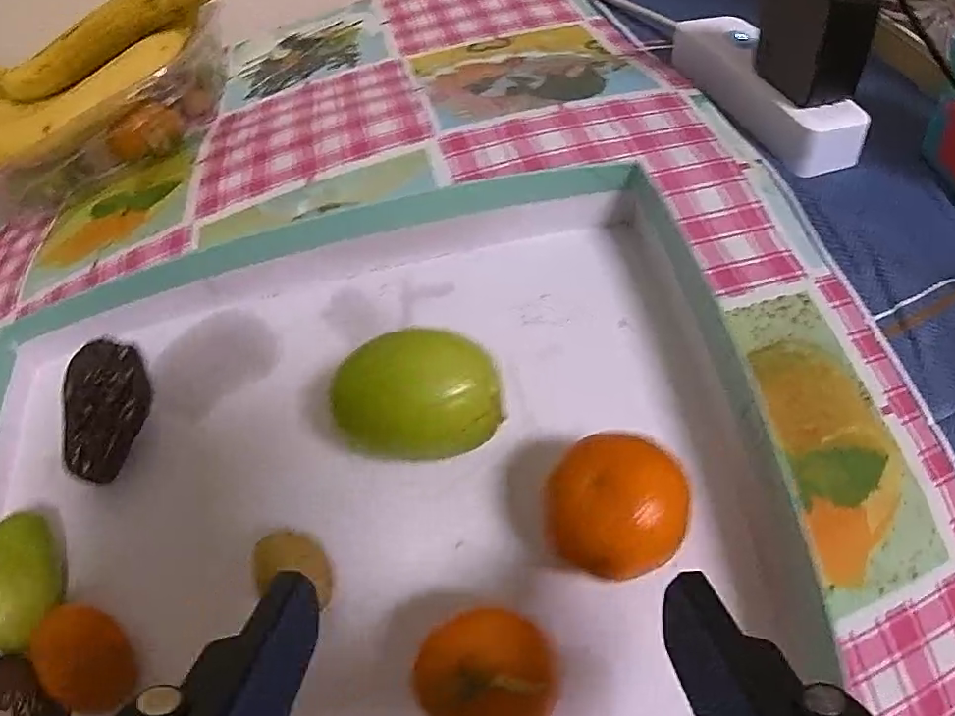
Which object has the greater depth, the white tray or the green apple?
Answer: The white tray.
Which object has the greater depth, the orange or the black adapter?
Answer: The black adapter.
Please work out how wide the green apple is.
Answer: 2.0 inches.
